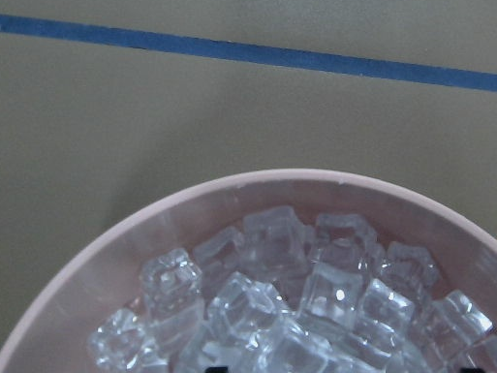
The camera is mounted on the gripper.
Q1. To tow the pink bowl @ column 97, row 281 toward the nearer side edge of the picture, do you pull it right?
A1. No.

Q2. Hit the pink bowl @ column 97, row 281 from its left side, as seen in the image: would it move toward the picture's middle?
A2. Yes.

